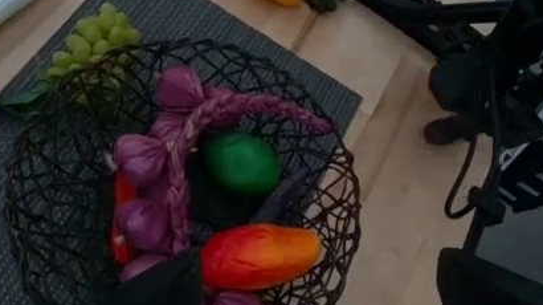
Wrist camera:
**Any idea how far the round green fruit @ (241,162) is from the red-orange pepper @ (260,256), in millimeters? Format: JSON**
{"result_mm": 104}

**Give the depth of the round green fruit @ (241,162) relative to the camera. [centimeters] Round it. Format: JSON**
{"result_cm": 44}

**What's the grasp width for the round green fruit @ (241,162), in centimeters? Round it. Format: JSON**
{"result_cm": 9}

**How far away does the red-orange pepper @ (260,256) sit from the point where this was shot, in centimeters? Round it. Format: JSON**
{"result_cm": 39}

